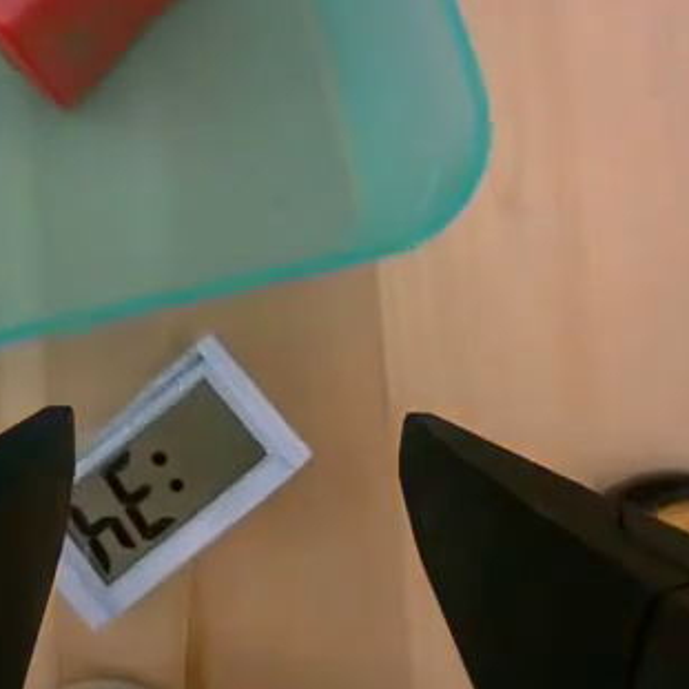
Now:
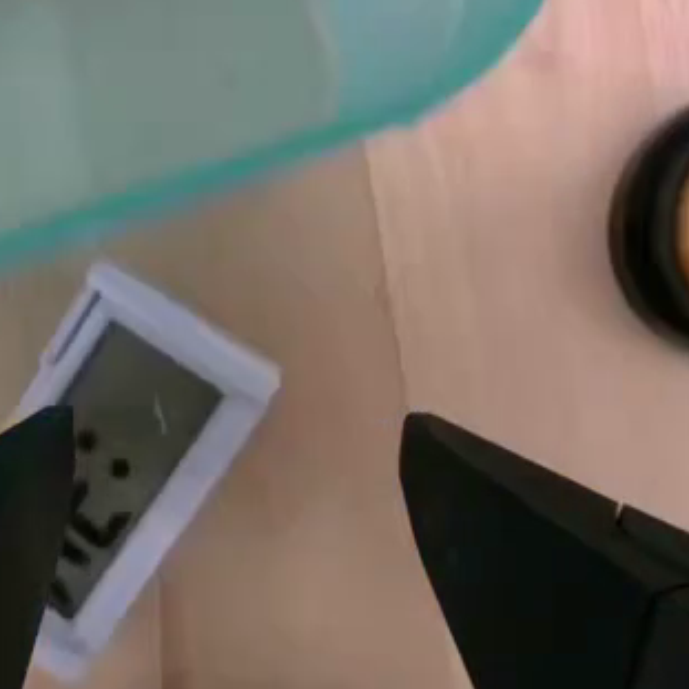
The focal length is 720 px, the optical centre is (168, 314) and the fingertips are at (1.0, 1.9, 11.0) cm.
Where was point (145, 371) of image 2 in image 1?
[214, 416]
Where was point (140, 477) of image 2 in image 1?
[191, 493]
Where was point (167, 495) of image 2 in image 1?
[214, 510]
